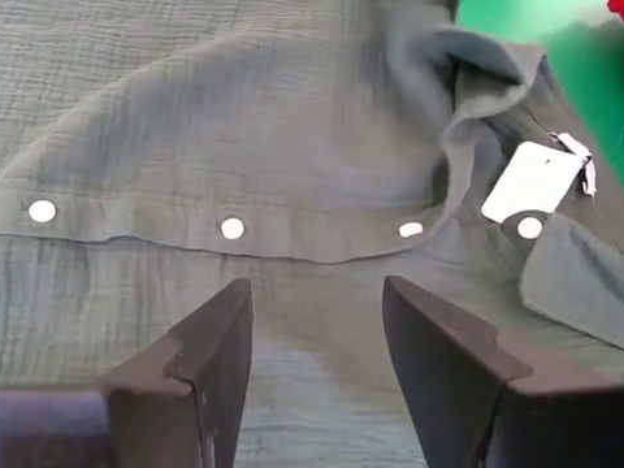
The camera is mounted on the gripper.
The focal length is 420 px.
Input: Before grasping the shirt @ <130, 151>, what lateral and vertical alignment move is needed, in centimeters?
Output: 9.2 cm left, then 1.5 cm up
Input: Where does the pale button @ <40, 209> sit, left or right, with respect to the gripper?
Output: left
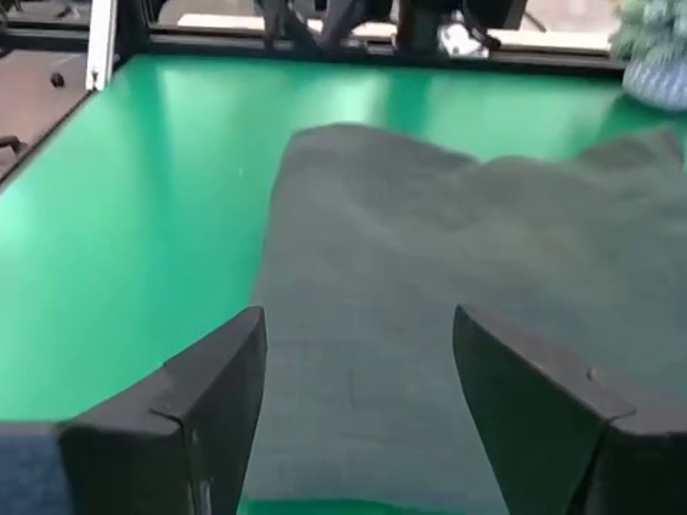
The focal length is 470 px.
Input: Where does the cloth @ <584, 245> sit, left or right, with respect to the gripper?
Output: right
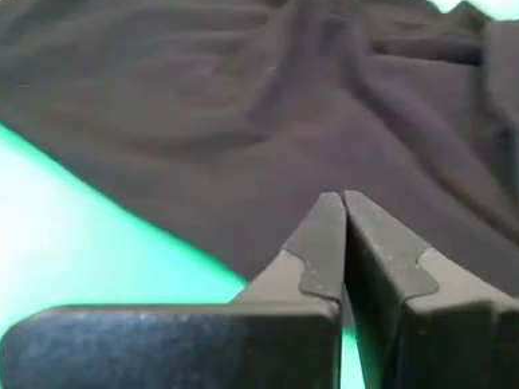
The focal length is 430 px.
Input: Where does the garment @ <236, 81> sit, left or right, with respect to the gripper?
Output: left
